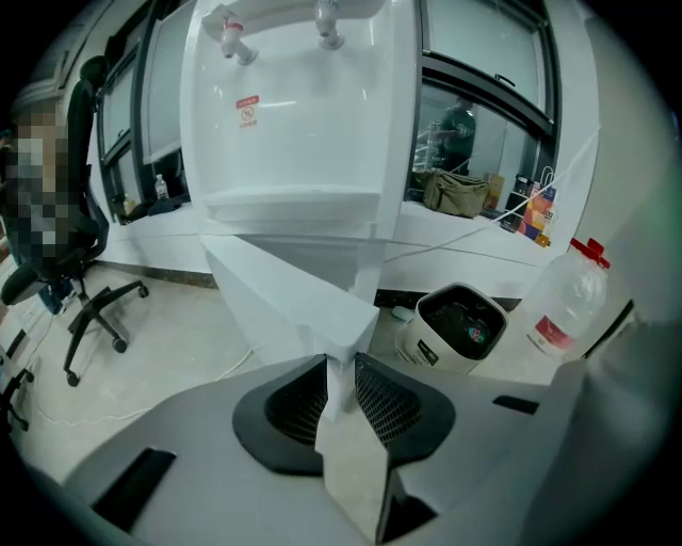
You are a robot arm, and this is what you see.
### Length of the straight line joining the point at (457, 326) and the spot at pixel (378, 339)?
0.254 metres

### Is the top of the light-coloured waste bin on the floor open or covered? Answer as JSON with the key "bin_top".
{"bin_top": "open"}

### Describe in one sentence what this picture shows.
A fisheye view from above a gripper shows a white water dispenser in an office-like room, with a waste bin and a large clear plastic bottle to its right, an office chair to its left, and windows behind.

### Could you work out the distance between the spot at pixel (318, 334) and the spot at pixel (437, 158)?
1.158 metres

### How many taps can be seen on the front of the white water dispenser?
There are two taps on the water dispenser.

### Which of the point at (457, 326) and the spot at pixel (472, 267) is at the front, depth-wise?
the point at (457, 326)

